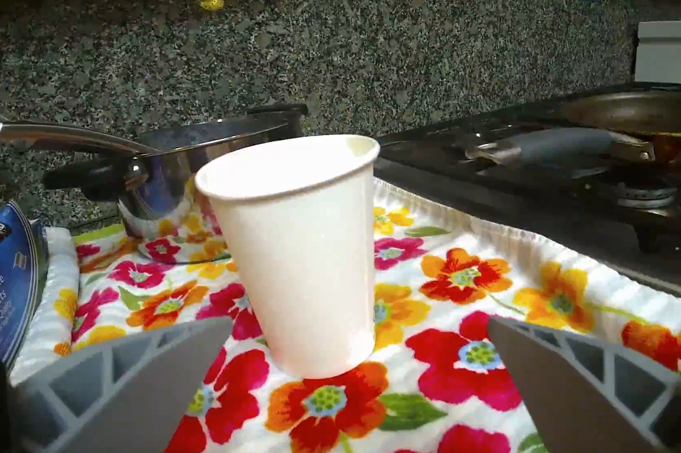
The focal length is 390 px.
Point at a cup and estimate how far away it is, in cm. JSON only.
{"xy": [292, 202], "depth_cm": 14.7}
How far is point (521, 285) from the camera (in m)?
0.246
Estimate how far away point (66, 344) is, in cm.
22.5
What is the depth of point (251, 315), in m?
0.254
